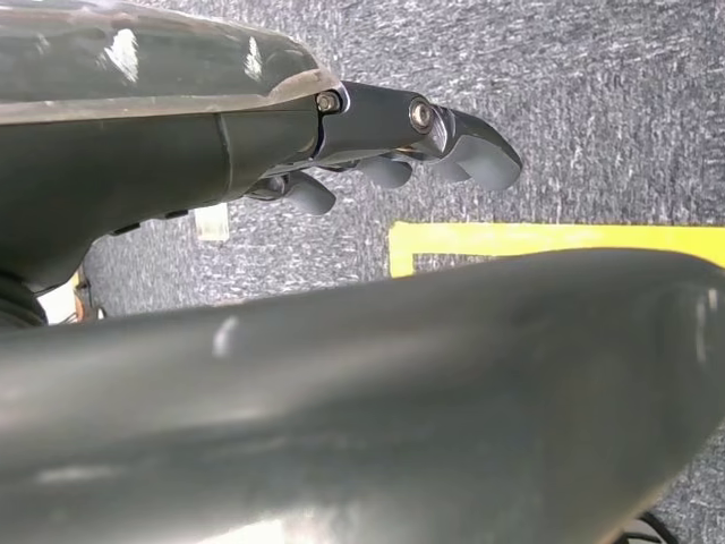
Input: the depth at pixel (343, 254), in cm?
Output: ~66.2 cm
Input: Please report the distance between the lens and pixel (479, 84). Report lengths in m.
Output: ~0.556 m
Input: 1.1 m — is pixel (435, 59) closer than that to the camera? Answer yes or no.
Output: yes
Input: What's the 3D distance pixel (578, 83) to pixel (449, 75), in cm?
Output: ~14.9 cm
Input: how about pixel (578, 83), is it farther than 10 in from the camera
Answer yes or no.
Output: yes
